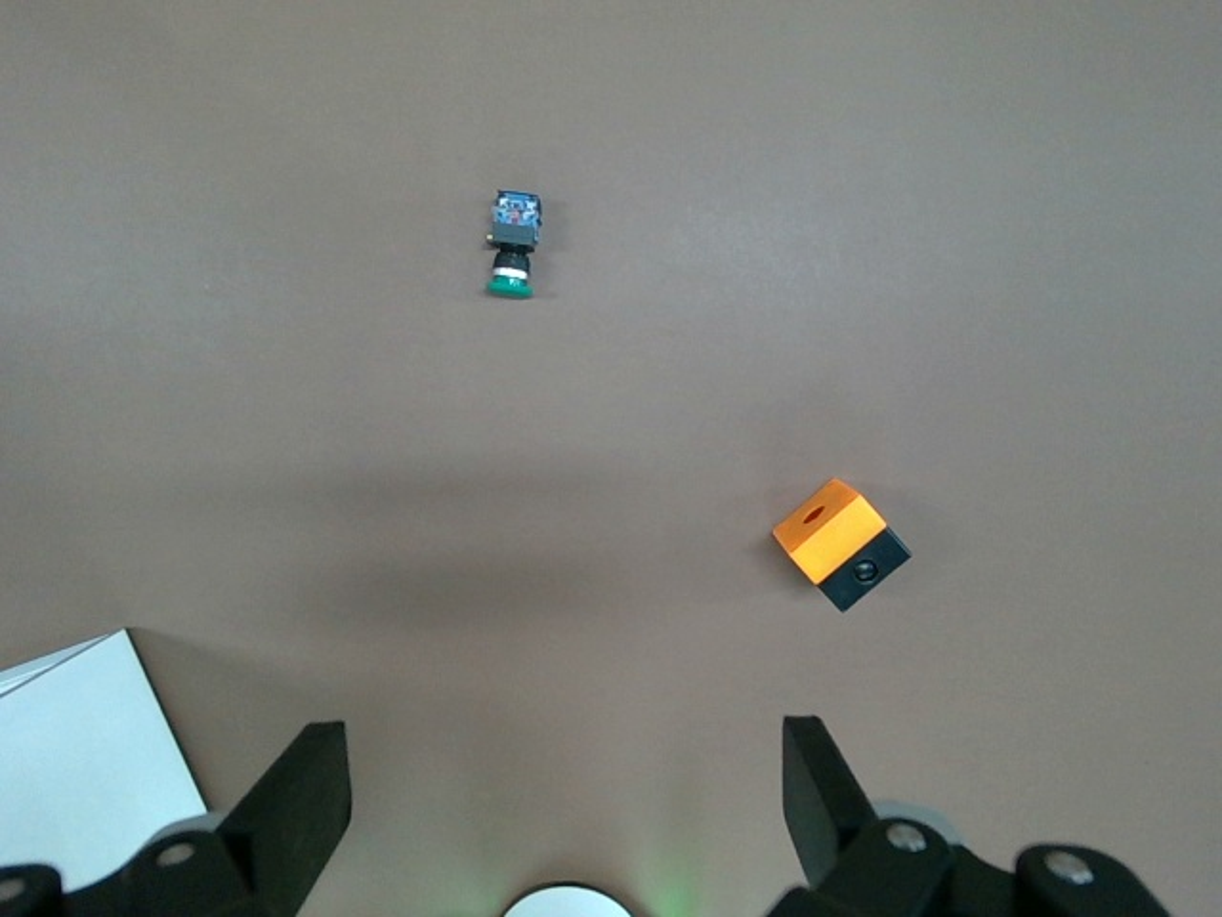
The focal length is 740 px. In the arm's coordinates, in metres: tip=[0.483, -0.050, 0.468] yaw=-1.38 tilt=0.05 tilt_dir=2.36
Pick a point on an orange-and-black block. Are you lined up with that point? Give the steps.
Orange-and-black block: pixel (833, 535)
Where the gripper would land: (622, 449)
Error right in the picture ≈ 0.163 m
Error up in the picture ≈ -0.057 m
Picture right, in the arm's axes = (cos(yaw), sin(yaw)) = (cos(-1.38), sin(-1.38)) = (0.190, -0.982)
Picture up, in the arm's axes = (-sin(yaw), cos(yaw)) = (0.982, 0.190)
Move = error right × picture right + error up × picture up = 0.163 × (0.190, -0.982) + (-0.057) × (0.982, 0.190) = (-0.025, -0.171) m
Target = tip + move = (0.483, -0.050) + (-0.025, -0.171) = (0.458, -0.221) m
Length of the move = √((-0.025)² + (-0.171)²) = 0.173 m
Lined up (within 0.02 m)? 0.173 ≥ 0.02, so no
